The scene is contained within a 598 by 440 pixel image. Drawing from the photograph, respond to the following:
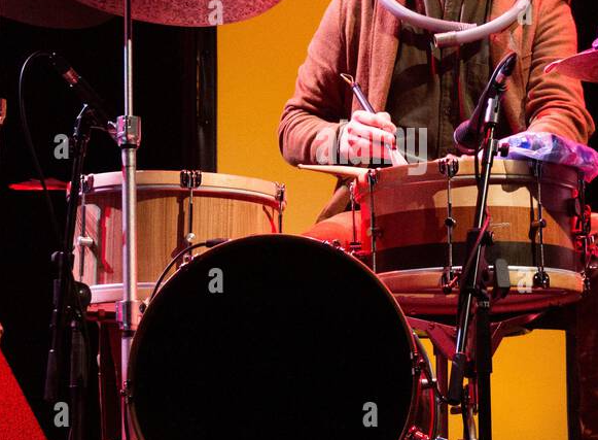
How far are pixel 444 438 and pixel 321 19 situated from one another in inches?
86.2

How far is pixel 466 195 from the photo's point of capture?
337 centimetres

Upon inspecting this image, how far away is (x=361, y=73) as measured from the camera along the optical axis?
440 cm

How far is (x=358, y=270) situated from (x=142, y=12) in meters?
1.15

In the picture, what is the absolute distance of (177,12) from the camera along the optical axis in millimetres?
3682

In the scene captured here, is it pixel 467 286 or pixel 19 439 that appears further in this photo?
pixel 467 286

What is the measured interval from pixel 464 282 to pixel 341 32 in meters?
1.66

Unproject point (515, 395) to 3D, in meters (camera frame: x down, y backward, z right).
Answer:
(0.63, -4.80, 0.78)

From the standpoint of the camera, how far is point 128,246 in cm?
338

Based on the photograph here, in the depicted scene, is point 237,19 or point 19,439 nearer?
point 19,439

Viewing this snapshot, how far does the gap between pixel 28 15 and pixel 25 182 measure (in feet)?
1.90

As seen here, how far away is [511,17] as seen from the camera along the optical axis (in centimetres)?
385

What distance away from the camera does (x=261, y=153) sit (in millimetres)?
4956

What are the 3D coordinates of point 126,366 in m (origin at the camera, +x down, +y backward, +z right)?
(0.33, -3.06, -0.39)

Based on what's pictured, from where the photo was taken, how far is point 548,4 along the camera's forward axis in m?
4.36

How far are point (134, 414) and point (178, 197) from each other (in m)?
0.79

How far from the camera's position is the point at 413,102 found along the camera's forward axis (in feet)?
14.3

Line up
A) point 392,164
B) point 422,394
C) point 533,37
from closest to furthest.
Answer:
point 422,394 < point 392,164 < point 533,37

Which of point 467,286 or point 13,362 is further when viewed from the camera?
point 13,362

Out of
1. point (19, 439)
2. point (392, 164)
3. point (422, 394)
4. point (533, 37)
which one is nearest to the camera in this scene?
point (19, 439)

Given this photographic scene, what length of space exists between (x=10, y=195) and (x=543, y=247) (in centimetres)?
224

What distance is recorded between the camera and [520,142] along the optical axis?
3414 mm

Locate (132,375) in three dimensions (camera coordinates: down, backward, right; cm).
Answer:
(35, -300, -37)
